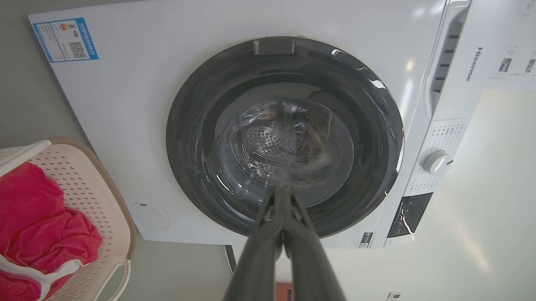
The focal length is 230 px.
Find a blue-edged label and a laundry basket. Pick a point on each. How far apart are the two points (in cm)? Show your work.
Blue-edged label: pixel (63, 34), depth ≈ 37.6 cm
Laundry basket: pixel (68, 161), depth ≈ 38.2 cm
Gap in the image plane ≈ 22.5 cm
Depth gap = 38.2 - 37.6 = 0.6 cm
Total distance = sqrt(gap in the image plane^2 + depth gap^2) = sqrt(22.5^2 + 0.6^2) = 22.5 cm
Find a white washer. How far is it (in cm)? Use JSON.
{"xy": [150, 39], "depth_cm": 37.6}
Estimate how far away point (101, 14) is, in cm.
35.8
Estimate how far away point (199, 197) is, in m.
0.54
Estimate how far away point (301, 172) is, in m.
0.56
